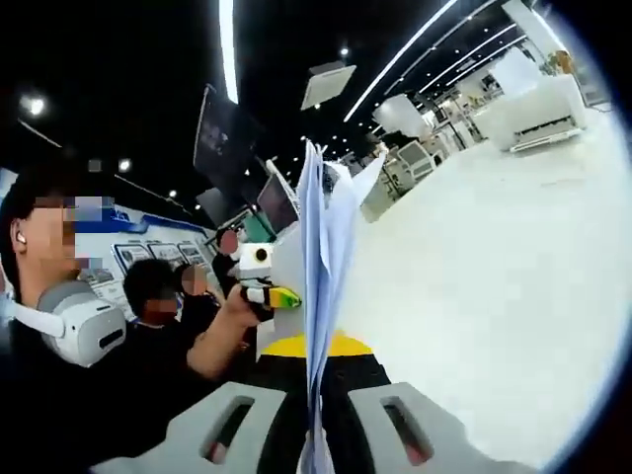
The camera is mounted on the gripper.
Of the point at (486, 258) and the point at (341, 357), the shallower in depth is the point at (341, 357).
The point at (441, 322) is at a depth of eighteen centimetres.
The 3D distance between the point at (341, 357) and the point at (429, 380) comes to twelve centimetres.
